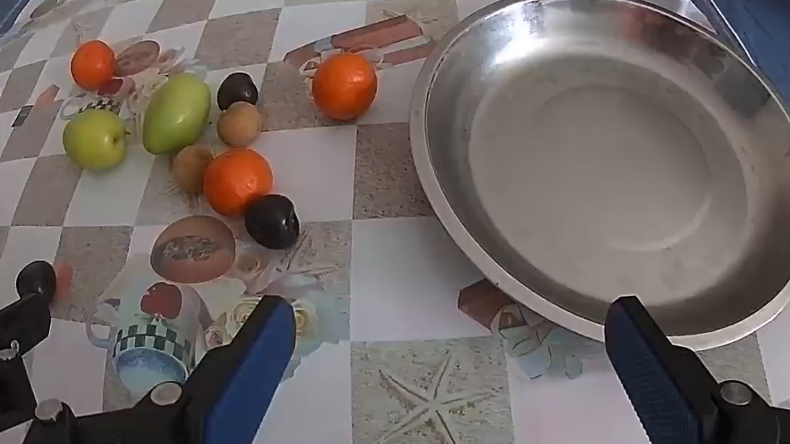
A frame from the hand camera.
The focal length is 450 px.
<question>For a person standing opposite the camera and facing it, which side of the green apple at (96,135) is the orange at (345,78) on from their point of view, right or left?</question>
<answer>left</answer>
<question>Suppose the camera faces due south. Is the green apple on the east or west side of the orange at (345,78)?</question>
<answer>east</answer>
<question>If the round metal plate at (597,151) were pushed sideways toward the image's middle, would it go right or left?</question>
<answer>left</answer>
<question>Which way must the camera pan, left or right, for the round metal plate at (597,151) to leave the frame without ever passing the middle?</question>
<answer>left</answer>
